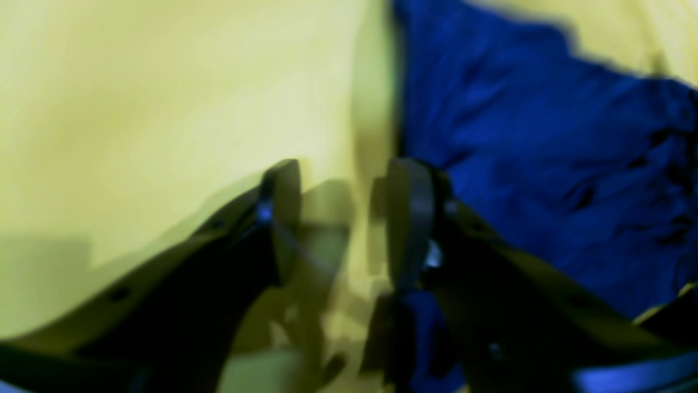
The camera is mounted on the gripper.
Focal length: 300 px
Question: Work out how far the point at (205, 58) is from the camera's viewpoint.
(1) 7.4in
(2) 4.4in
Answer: 2

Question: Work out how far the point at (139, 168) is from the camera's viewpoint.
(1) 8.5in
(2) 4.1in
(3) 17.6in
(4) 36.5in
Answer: 2

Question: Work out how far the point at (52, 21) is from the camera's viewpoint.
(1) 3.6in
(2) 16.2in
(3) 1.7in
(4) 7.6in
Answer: 1

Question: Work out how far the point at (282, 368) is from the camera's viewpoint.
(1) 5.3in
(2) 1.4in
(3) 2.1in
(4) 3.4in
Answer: 1

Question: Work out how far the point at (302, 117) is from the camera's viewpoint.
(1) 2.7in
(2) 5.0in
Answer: 2

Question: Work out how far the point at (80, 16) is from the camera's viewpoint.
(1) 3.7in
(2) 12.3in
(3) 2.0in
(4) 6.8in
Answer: 1

